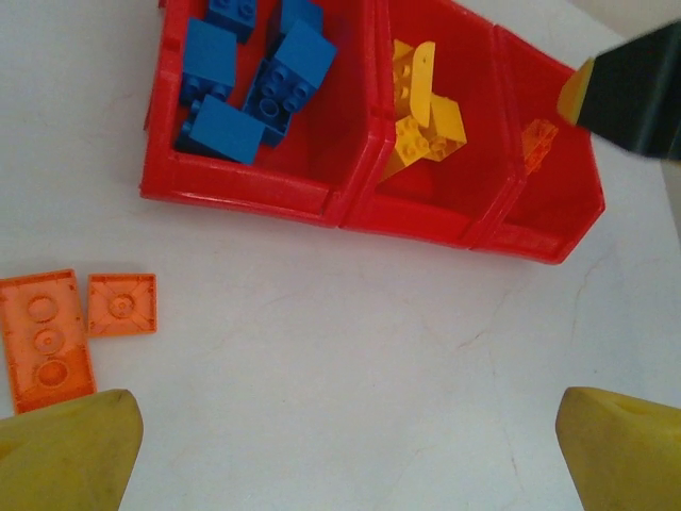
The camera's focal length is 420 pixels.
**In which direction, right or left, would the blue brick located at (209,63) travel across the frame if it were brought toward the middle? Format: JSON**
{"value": "right"}

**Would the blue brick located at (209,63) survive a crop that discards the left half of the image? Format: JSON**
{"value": "no"}

